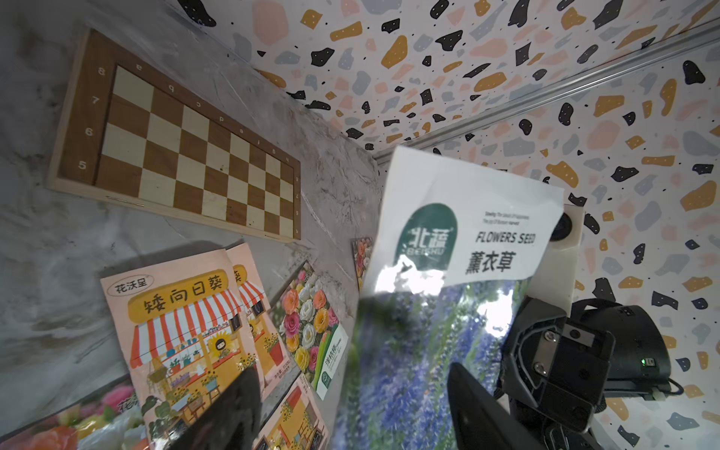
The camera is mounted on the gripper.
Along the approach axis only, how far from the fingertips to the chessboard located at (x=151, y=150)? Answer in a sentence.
The remaining forward travel before the fingers are even with the chessboard is 16.7 centimeters.

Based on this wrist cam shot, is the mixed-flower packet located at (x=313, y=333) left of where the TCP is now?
yep

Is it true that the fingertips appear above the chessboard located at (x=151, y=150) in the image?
Nope.

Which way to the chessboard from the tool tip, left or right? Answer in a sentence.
To grasp the chessboard, the jaws have to slide left.

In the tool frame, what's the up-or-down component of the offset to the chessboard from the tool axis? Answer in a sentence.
Relative to where the jaws point in the wrist view, the chessboard is 4.9 centimeters up.

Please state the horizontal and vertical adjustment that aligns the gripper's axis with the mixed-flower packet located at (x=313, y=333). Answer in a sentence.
The alignment correction needed for the mixed-flower packet located at (x=313, y=333) in the gripper's own frame is 6.7 centimeters left and 22.4 centimeters down.

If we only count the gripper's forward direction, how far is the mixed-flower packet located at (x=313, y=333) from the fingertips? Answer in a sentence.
Projected onto the approach axis, the distance from the fingertips to the mixed-flower packet located at (x=313, y=333) comes to 22.9 centimeters.

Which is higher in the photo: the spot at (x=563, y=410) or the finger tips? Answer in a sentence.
The finger tips are higher in the photo.

